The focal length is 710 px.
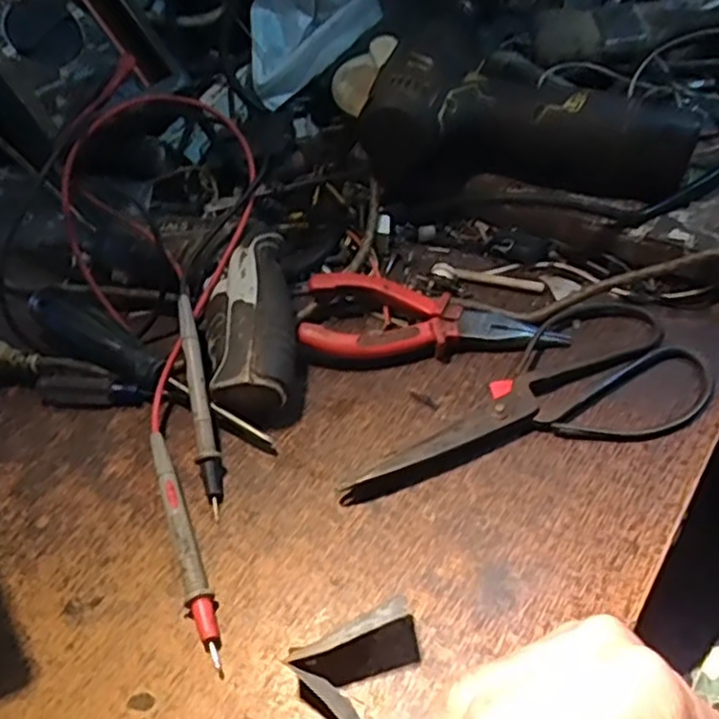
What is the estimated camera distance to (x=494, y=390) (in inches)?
15.08

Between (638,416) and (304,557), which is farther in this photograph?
(638,416)

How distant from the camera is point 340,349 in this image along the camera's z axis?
1.304 ft

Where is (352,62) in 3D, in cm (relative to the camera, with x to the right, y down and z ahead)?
(-0.5, -22.9, 56.0)

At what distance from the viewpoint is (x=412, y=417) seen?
38.1 centimetres

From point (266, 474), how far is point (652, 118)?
303 millimetres

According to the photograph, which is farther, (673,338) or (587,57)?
(587,57)

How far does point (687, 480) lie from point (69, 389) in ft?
1.07

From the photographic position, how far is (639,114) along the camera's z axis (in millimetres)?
423

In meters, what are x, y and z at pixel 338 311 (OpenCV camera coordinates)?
(-0.012, -0.029, 0.435)

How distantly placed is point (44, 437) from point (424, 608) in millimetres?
223

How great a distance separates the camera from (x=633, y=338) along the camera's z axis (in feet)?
1.33

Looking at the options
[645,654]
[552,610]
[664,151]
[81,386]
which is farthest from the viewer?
[664,151]

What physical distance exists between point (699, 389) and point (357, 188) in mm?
265

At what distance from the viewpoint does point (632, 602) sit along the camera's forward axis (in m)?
0.30

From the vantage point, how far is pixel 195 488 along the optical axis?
0.36m

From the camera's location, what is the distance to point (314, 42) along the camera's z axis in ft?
1.84

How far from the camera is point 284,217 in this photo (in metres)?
0.50

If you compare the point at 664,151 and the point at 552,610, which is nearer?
the point at 552,610

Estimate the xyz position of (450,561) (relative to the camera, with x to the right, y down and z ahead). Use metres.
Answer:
(0.041, 0.092, 0.322)

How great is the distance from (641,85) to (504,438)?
30.1 cm

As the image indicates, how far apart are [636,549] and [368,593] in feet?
0.40

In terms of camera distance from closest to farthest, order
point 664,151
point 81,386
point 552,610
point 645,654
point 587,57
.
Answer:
point 645,654 < point 552,610 < point 81,386 < point 664,151 < point 587,57
